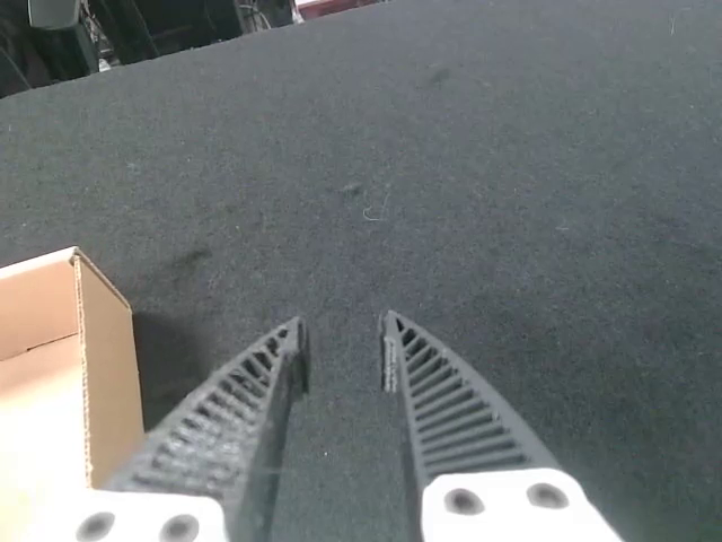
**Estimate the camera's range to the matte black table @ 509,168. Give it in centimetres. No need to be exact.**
27 cm

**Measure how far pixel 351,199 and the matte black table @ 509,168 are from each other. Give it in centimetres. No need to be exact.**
9 cm

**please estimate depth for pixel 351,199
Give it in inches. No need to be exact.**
11 in

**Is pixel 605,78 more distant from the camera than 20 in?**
no

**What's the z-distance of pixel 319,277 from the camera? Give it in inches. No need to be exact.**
10 in

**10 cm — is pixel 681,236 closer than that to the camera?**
no

